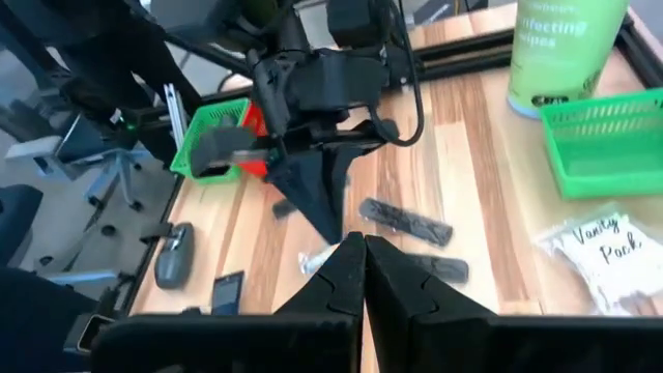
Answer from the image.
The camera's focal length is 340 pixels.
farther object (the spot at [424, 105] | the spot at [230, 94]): the spot at [230, 94]
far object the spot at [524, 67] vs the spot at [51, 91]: the spot at [51, 91]
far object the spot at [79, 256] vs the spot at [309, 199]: the spot at [79, 256]
